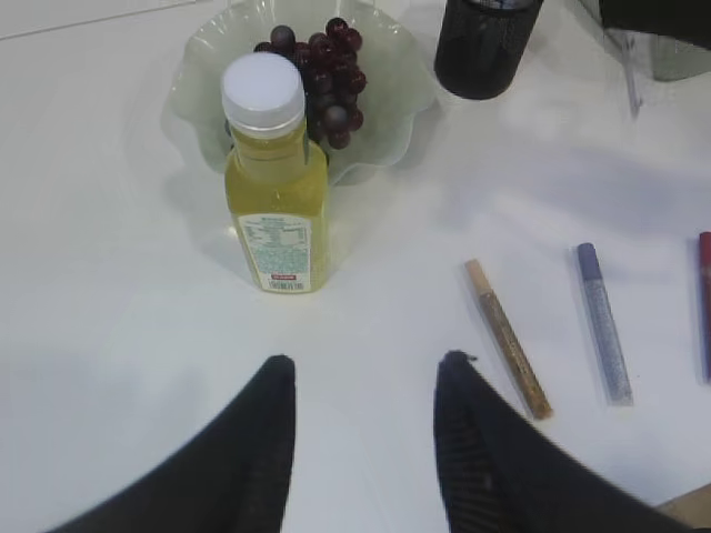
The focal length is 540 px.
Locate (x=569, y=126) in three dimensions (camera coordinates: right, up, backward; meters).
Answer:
(0.203, 0.116, -0.522)

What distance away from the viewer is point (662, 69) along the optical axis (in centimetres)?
54.0

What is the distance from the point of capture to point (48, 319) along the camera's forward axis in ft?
1.369

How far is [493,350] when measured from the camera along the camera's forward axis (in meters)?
0.416

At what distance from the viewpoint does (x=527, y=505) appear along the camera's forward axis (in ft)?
0.219

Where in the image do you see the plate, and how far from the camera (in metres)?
(201, 90), 0.475 metres

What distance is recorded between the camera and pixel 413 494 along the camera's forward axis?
1.213ft

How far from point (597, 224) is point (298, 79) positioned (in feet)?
1.044

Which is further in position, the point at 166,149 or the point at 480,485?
the point at 166,149

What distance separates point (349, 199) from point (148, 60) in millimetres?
252

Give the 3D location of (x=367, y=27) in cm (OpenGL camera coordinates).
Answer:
(1.0, 20.5, -50.8)

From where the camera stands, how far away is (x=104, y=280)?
1.420 feet

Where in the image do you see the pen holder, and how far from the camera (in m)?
[483,50], 0.484 m

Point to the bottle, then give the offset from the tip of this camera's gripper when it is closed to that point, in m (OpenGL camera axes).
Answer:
(276,189), offset (-0.048, 0.065, -0.189)

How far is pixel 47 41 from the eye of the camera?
1.797 feet

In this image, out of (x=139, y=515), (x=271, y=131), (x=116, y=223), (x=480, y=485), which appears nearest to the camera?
(x=139, y=515)

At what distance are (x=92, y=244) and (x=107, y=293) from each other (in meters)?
0.047

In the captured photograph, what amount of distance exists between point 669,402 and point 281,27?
403 millimetres

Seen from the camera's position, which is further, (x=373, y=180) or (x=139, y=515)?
(x=373, y=180)

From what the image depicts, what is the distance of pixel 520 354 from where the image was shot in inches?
15.97
